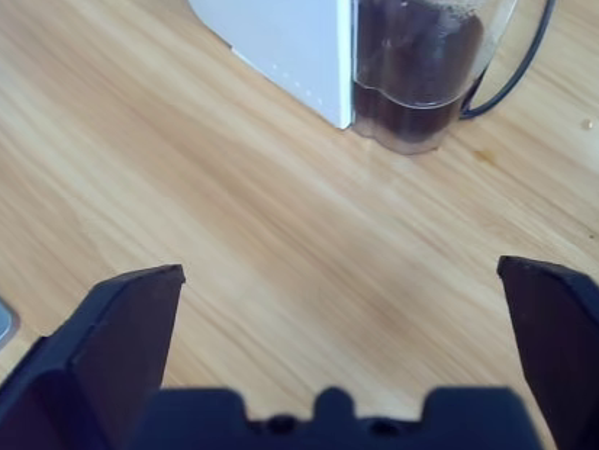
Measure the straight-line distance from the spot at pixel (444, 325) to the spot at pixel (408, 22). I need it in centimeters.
Around 19.3 cm.
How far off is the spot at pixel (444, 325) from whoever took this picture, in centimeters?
Around 29.8 cm.
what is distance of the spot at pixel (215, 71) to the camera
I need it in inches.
Around 15.7 in.
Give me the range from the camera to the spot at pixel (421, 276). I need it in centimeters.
Around 31.4 cm.
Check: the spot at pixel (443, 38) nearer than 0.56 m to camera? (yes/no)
Yes.
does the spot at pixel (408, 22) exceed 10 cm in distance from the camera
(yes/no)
Yes.
